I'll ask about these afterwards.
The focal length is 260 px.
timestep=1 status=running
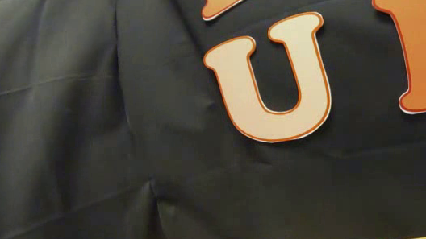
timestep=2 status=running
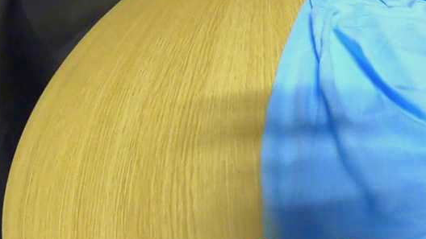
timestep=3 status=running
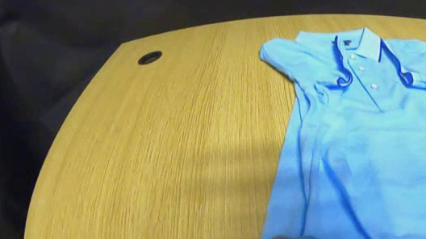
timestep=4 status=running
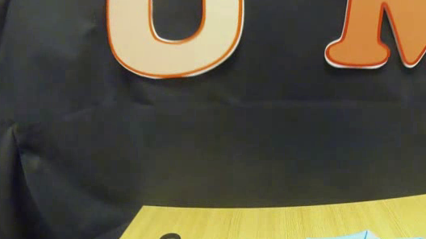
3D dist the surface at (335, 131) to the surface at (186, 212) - 482 mm
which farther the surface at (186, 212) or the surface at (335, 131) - the surface at (186, 212)
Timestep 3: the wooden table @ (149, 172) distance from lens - 318 mm
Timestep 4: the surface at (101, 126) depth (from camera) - 568 mm
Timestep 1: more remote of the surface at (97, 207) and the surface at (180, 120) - the surface at (180, 120)
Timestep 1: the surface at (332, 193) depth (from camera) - 580 mm
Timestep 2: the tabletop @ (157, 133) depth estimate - 232 mm
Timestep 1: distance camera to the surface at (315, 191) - 606 mm
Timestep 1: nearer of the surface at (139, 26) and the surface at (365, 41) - the surface at (365, 41)
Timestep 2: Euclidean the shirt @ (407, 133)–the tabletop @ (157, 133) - 205 mm
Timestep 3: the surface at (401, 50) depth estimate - 378 mm
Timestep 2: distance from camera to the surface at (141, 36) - 383 mm
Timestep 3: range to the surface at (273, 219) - 224 mm
